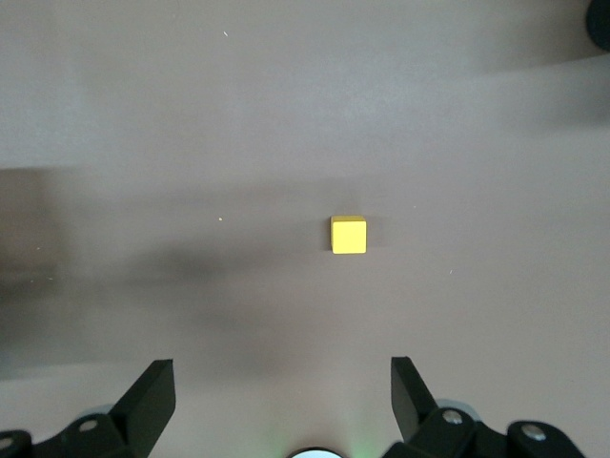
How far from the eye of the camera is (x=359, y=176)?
0.579 m

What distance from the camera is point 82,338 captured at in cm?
65.3

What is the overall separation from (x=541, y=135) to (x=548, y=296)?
270 mm

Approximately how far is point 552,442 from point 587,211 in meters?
0.635

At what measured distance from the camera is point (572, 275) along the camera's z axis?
61.4 cm

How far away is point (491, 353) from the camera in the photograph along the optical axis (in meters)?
0.652

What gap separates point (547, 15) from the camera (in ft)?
1.704

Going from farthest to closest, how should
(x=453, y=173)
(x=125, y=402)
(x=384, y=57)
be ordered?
1. (x=453, y=173)
2. (x=384, y=57)
3. (x=125, y=402)

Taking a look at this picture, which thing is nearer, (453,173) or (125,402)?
(125,402)

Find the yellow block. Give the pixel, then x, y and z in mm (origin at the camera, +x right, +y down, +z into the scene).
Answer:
(347, 235), at (60, 7, 552)

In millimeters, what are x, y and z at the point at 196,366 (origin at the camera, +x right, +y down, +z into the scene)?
(-200, 246, 664)

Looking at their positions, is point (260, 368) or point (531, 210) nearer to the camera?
point (531, 210)

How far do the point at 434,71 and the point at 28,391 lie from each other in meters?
0.897

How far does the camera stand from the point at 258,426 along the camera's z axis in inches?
27.34

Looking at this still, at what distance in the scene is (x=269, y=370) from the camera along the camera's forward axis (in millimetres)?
664

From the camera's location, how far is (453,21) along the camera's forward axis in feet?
1.715

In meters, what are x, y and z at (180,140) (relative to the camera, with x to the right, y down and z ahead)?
(-0.195, -0.138, 0.567)

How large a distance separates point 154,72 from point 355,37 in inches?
11.76
